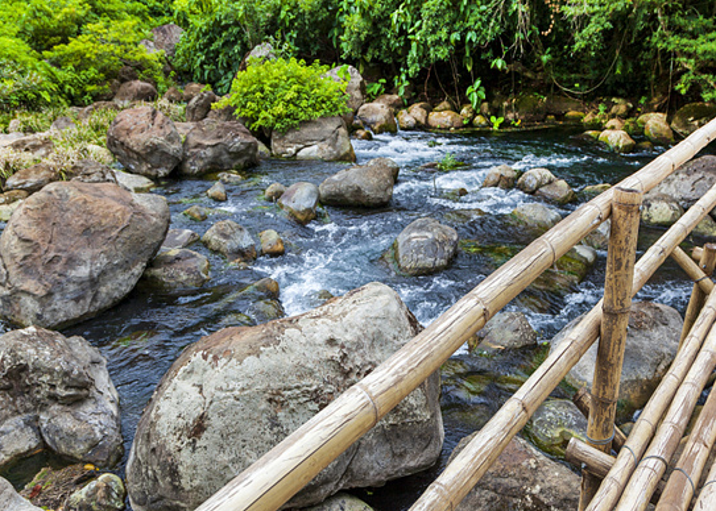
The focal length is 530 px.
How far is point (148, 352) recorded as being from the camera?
459cm

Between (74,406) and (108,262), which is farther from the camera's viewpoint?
(108,262)

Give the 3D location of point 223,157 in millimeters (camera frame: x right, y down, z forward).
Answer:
(-2269, -1657, 9243)

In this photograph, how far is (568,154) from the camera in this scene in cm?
987

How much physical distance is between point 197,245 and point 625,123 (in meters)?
9.28

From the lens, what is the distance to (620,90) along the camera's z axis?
12.4m

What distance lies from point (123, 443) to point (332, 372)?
1.63 m

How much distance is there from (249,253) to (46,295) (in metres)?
2.08

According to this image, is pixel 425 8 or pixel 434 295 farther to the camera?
pixel 425 8

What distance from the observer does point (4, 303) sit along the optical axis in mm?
4967

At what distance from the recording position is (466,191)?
26.7 ft

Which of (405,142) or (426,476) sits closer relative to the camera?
(426,476)

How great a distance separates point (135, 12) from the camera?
1707cm

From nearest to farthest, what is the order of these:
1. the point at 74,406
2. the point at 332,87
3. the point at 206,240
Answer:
the point at 74,406, the point at 206,240, the point at 332,87

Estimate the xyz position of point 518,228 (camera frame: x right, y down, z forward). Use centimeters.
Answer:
(208, -35, 683)

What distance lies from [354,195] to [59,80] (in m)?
8.72

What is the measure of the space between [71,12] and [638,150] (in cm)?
1267

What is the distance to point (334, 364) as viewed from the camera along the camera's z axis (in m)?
2.92

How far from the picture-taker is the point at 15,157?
879 centimetres

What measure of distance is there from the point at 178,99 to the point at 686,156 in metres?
13.9

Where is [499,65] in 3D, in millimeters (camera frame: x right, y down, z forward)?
(3014, -4046, 11420)

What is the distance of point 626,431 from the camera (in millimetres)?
3398

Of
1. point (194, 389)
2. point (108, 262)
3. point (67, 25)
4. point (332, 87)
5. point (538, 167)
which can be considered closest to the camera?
point (194, 389)
